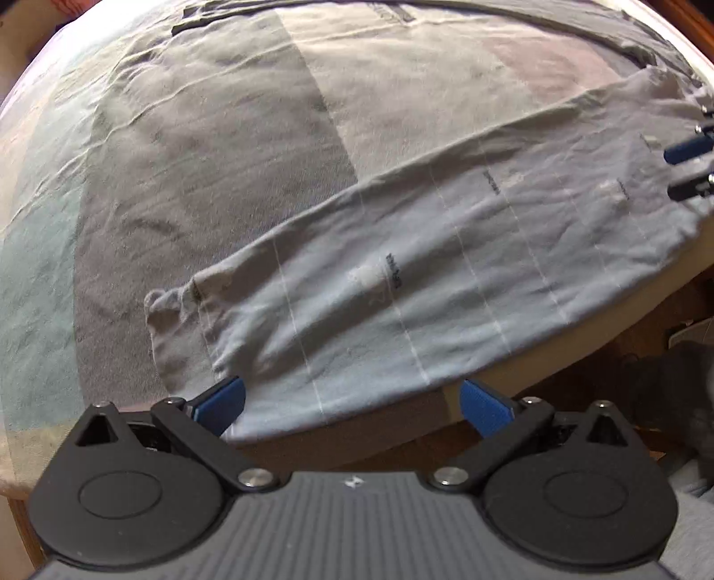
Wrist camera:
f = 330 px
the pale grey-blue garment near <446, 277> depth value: 0.17 meters.
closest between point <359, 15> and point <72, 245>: Point <72, 245>.
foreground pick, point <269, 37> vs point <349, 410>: Point <349, 410>.
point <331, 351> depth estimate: 0.17 meters.
